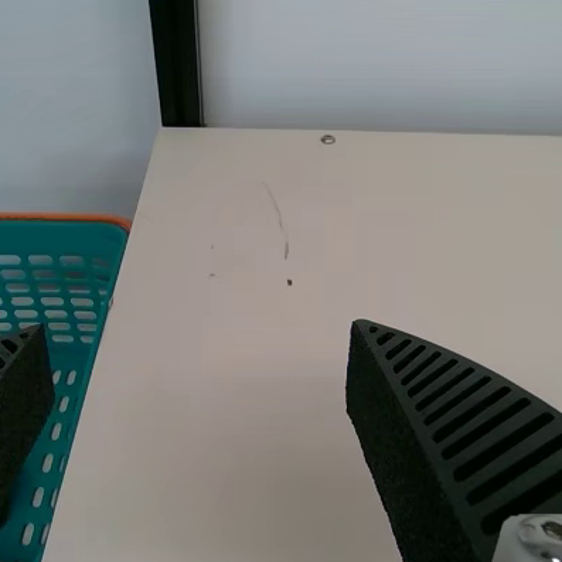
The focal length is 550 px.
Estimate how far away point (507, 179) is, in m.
0.500
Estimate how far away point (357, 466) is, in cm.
31.9
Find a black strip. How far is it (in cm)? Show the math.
Position in the image: (174, 21)
Edge pixels: (156, 65), (198, 61)
Size in the image = sqrt((198 - 156)**2 + (65 - 61)**2) = 42 px
Physical size ~ 4.0 cm
Distance from the camera = focal length * physical size / size in the image = 550 * 4.0 / 42 = 52.4 cm
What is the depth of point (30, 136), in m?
0.617
